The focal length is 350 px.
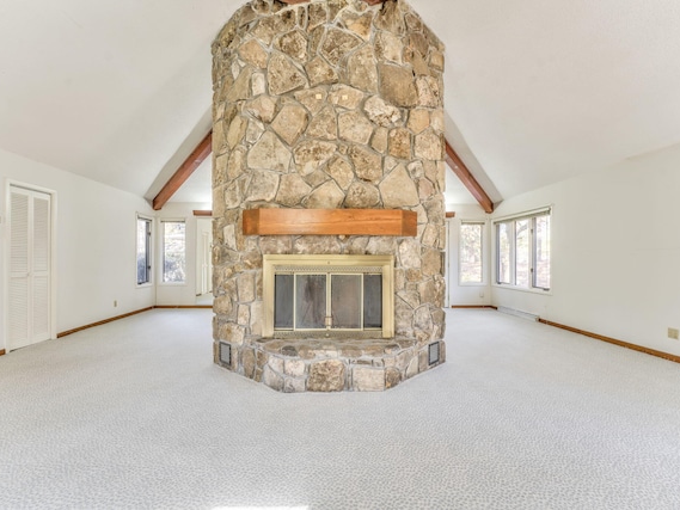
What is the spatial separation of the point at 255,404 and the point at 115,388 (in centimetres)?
118

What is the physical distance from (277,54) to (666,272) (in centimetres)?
442

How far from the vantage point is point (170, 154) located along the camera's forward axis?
5.48 metres

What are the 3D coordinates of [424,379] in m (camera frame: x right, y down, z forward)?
(0.72, 1.05, 2.96)

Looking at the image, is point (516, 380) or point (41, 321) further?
point (41, 321)

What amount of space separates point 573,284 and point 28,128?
6826 millimetres

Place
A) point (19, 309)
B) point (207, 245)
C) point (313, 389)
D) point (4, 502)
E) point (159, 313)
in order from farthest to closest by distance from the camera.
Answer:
1. point (207, 245)
2. point (159, 313)
3. point (19, 309)
4. point (313, 389)
5. point (4, 502)

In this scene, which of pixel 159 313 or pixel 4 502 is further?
pixel 159 313

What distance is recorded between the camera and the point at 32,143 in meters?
3.71

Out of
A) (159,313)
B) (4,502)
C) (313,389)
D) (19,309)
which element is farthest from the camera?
(159,313)

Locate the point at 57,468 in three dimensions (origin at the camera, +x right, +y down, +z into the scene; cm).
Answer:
(-139, 105, 168)

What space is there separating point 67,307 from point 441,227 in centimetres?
478

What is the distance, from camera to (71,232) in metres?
4.55

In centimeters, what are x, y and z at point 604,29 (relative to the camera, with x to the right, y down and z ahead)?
(218, -187, 292)

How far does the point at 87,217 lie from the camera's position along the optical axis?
16.0 feet

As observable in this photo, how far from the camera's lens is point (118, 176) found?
5238 mm

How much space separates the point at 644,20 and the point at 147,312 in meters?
7.46

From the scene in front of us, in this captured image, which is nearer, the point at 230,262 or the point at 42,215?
the point at 230,262

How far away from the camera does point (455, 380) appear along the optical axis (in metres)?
2.94

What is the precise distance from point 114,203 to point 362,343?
4.87 metres

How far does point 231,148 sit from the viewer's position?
3.12 meters

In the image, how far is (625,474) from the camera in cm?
169

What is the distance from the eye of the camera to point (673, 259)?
361cm
